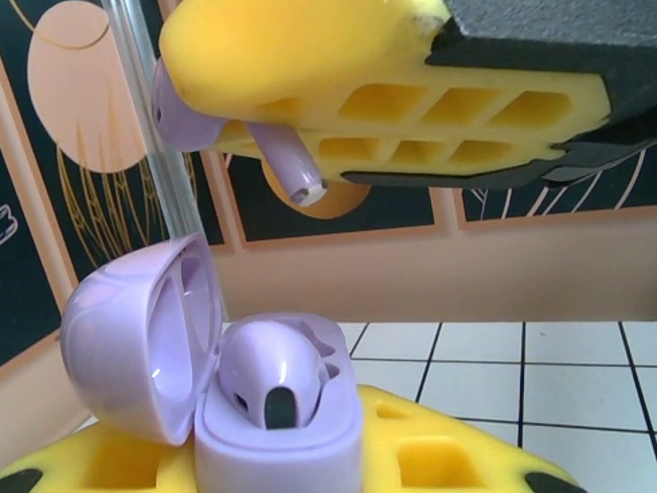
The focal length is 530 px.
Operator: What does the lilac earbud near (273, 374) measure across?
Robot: 1.4 centimetres
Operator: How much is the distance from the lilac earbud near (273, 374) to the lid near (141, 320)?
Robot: 1.7 centimetres
